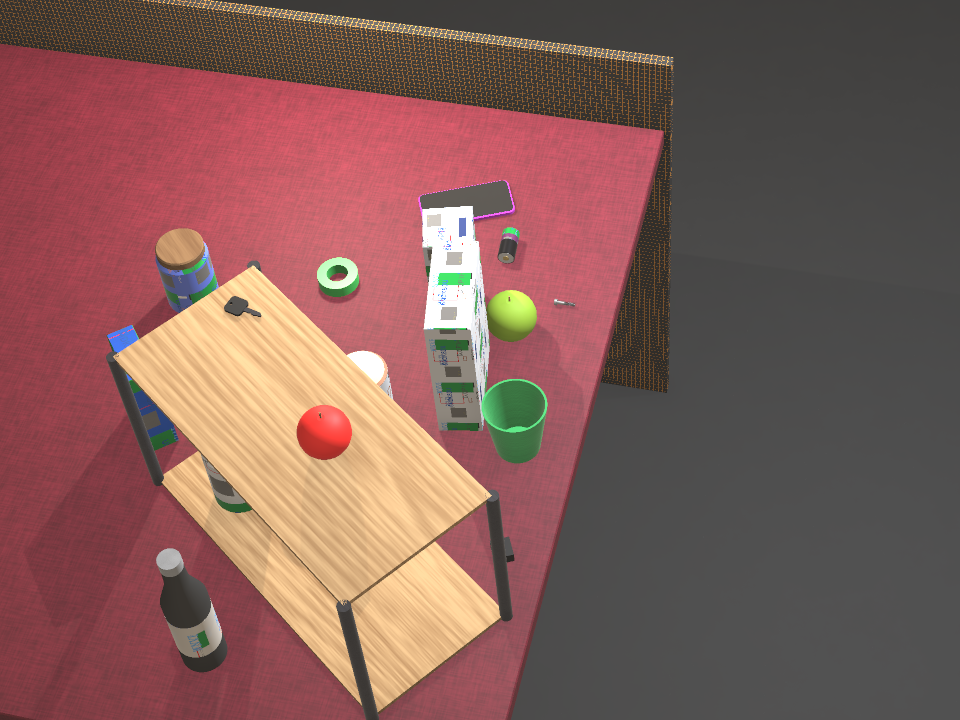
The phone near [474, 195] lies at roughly 9.4 feet from the camera.
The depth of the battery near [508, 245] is 9.1 feet.
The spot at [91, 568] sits 8.3 feet from the camera.
